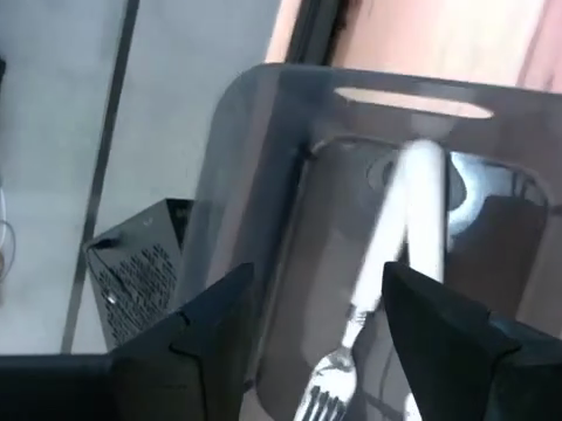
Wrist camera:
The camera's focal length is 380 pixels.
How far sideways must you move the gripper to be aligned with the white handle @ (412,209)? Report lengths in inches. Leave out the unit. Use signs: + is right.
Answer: 2
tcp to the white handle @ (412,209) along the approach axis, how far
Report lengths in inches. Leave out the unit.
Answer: 3
